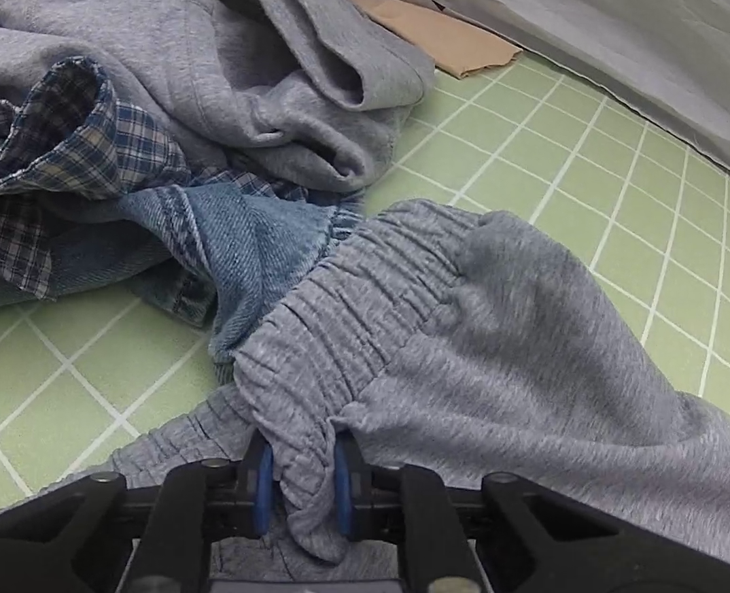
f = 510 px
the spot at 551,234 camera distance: 0.239 m.
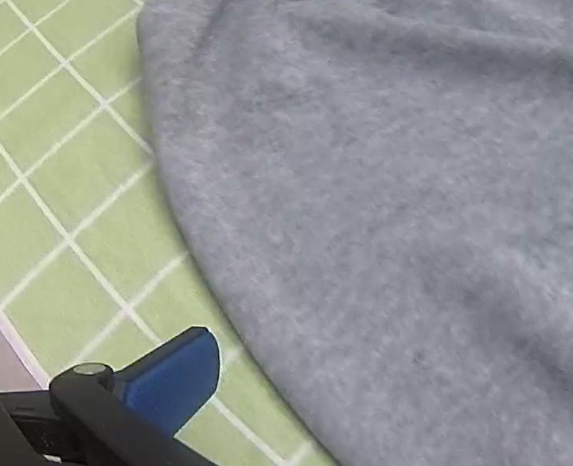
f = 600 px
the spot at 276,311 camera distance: 0.191 m.
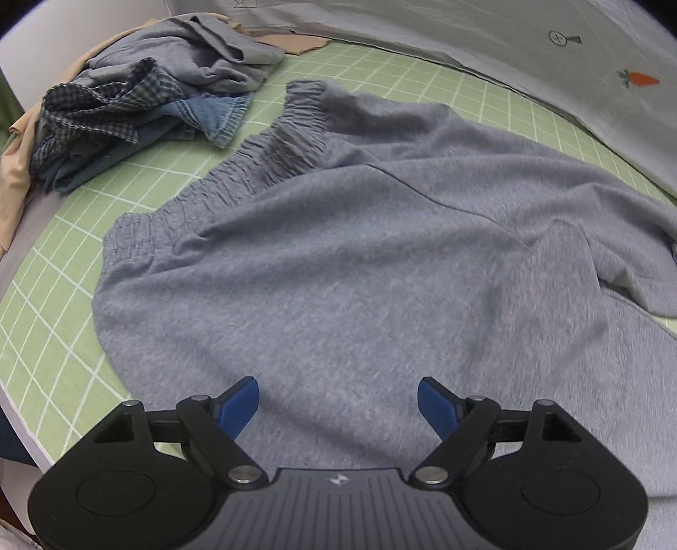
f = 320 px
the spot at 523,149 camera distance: 0.233 m.
